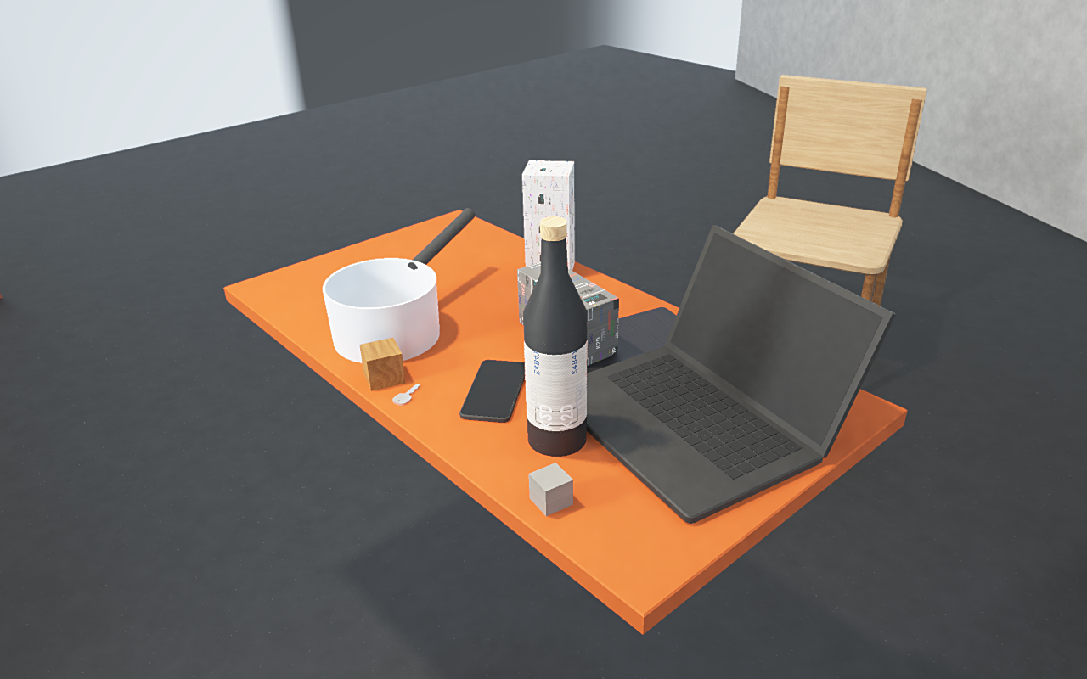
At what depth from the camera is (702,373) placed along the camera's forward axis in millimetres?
1198

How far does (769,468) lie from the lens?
1.013 meters

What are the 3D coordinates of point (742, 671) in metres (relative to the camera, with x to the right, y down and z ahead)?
(0.411, 0.686, 1.747)

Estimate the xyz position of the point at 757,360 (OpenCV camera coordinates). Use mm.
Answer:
(284, 28, 1123)

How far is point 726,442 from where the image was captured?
1057 mm

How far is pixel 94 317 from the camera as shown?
313.4 cm

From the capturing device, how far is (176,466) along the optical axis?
2.369m

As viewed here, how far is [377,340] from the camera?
1.222 metres

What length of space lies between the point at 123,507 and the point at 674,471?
1.773 meters

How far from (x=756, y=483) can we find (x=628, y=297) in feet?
1.670

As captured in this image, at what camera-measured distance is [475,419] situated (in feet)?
3.709

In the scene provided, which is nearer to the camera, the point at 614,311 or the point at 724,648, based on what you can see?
the point at 614,311

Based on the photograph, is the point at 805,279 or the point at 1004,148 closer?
the point at 805,279

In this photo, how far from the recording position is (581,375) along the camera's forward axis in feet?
3.343

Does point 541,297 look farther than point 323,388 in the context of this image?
No

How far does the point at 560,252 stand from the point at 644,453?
0.278 m

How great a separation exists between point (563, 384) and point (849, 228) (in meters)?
1.824
